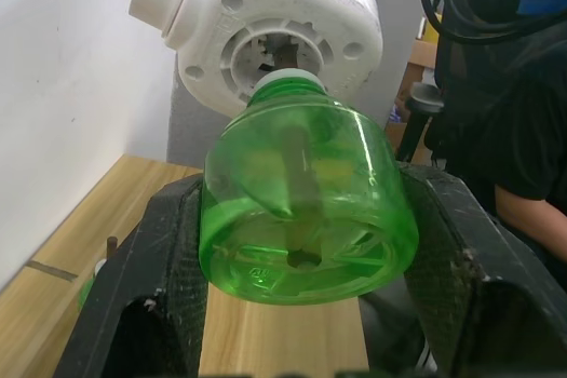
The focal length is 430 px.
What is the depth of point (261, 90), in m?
0.11
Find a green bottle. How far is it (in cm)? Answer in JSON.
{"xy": [306, 223], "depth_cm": 7.5}
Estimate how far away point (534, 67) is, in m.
0.76
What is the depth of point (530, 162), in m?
0.77
